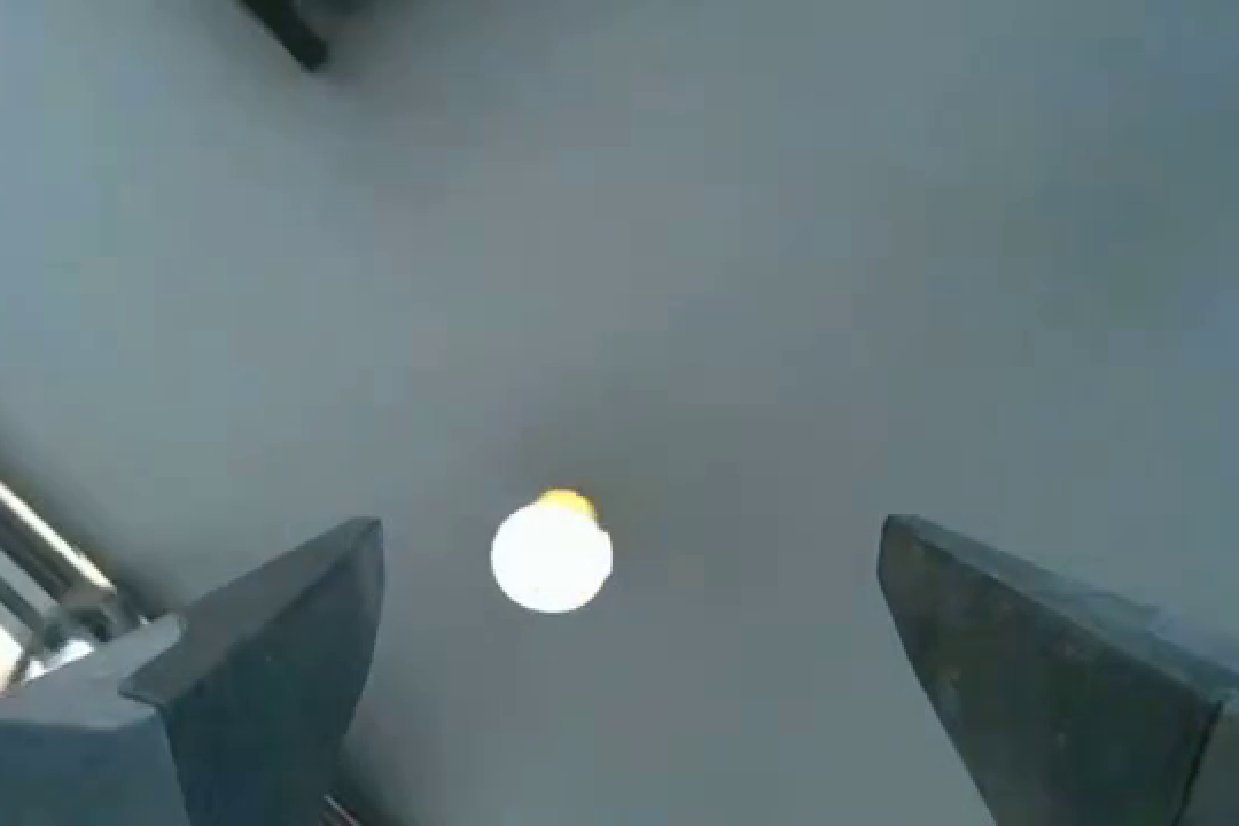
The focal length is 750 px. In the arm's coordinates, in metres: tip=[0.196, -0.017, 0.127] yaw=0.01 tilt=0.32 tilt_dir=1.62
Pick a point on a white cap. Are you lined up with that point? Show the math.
White cap: at (554, 558)
Where the gripper would land: (601, 463)
Offset right in the image ≈ -0.014 m
Offset up in the image ≈ -0.018 m
Image right, in the arm's axes = (cos(yaw), sin(yaw)) = (cos(0.01), sin(0.01)) = (1.000, 0.010)
Image up, in the arm's axes = (-sin(yaw), cos(yaw)) = (-0.010, 1.000)
Move = offset right · image right + offset up · image up = -0.014 · (1.000, 0.010) + (-0.018) · (-0.010, 1.000) = (-0.014, -0.018) m
Target = tip + move = (0.196, -0.017) + (-0.014, -0.018) = (0.182, -0.035) m
Distance to move = √((-0.014)² + (-0.018)²) = 0.023 m
Lined up (within 0.02 m)? 0.023 ≥ 0.02, so no
